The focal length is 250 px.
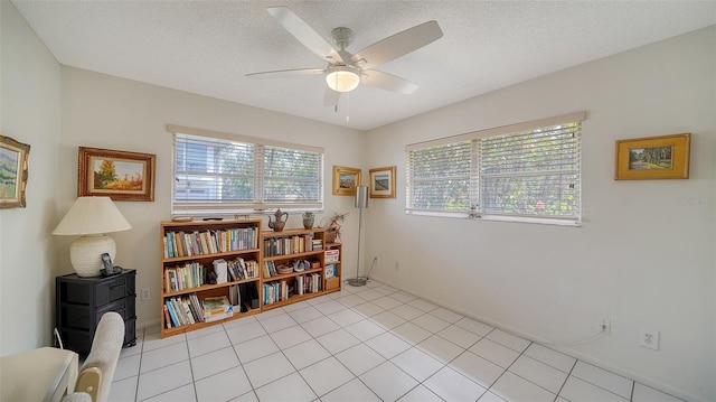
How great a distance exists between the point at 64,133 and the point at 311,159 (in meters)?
2.45

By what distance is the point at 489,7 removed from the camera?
152cm

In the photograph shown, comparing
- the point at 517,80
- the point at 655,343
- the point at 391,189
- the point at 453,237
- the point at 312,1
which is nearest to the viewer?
the point at 312,1

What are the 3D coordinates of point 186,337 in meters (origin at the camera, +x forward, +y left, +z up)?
(2.41, 1.63, -1.29)

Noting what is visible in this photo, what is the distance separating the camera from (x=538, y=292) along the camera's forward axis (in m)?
2.38

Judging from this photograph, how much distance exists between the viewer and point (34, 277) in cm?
181

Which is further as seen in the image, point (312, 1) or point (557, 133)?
point (557, 133)

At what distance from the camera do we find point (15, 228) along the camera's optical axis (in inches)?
62.8

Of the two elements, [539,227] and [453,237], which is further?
[453,237]

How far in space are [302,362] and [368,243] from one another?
235cm

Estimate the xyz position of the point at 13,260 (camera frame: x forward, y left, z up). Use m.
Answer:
(1.58, 2.14, -0.37)

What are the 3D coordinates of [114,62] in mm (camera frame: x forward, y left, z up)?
(2178, 2082, 1187)

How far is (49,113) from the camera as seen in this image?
2025 millimetres

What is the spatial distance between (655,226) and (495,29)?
182 cm

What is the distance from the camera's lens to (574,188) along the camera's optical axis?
2.22m

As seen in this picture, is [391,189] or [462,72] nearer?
[462,72]

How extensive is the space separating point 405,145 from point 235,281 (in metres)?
2.79

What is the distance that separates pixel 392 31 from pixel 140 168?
2.66 metres

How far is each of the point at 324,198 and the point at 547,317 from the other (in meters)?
2.94

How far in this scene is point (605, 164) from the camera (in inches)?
80.5

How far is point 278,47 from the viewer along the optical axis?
1942mm

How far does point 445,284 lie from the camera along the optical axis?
313cm

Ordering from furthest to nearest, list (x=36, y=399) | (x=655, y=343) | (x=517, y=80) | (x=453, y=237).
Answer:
(x=453, y=237)
(x=517, y=80)
(x=655, y=343)
(x=36, y=399)
